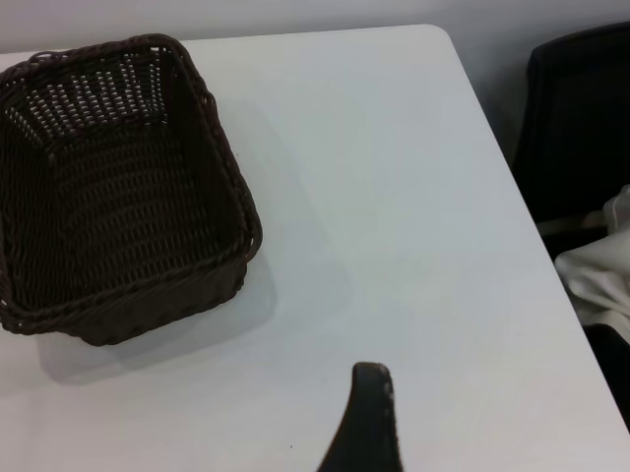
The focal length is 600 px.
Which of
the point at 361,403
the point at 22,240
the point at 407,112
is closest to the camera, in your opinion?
the point at 361,403

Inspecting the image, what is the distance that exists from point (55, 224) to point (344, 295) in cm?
27.7

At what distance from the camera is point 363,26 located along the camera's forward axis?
78.5cm

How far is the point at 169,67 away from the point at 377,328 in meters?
0.33

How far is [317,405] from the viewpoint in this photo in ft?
1.60

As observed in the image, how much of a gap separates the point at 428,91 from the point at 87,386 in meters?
0.48

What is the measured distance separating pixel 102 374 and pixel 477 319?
324mm

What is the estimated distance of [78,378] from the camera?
0.50 meters

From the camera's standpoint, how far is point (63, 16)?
708 millimetres

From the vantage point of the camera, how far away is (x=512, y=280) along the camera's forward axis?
55.6cm

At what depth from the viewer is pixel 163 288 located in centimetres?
43.4

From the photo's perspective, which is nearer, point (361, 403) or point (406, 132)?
point (361, 403)

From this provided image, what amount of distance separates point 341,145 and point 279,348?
0.24 m

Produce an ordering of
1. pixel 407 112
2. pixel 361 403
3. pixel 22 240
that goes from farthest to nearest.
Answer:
pixel 407 112
pixel 22 240
pixel 361 403

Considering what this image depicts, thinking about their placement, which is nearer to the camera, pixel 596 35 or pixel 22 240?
pixel 22 240

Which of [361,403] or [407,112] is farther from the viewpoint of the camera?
[407,112]

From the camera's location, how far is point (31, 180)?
557 millimetres

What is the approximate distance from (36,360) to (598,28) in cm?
79.2

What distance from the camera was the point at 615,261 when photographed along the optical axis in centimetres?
73.7

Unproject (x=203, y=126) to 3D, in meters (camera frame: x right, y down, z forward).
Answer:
(-0.094, -0.102, 0.529)

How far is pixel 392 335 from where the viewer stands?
522mm

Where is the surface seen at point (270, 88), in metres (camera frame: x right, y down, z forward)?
(-0.045, -0.177, 0.690)

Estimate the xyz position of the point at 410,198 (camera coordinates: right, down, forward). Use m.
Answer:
(0.103, -0.044, 0.607)
